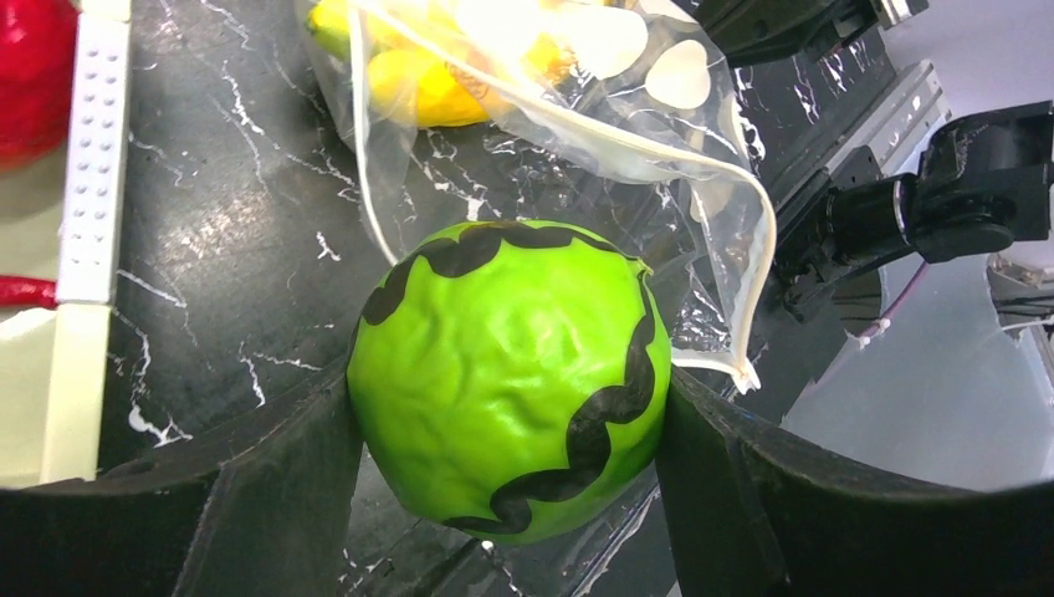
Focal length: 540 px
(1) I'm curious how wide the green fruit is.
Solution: 0.07 meters.
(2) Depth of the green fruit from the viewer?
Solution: 0.10 meters.
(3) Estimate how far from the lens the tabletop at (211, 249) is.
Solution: 0.23 meters.
